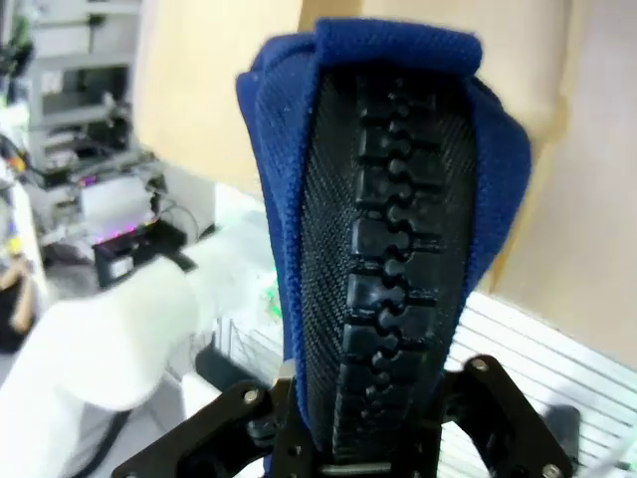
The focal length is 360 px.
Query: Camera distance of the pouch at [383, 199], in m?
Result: About 0.059 m
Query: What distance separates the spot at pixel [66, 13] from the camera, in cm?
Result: About 171.9 cm
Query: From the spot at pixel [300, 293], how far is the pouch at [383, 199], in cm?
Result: About 2.4 cm
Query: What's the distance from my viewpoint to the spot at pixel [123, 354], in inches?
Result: About 12.5 in
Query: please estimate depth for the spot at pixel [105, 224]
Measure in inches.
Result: About 70.7 in
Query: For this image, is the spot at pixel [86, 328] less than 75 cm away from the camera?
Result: Yes
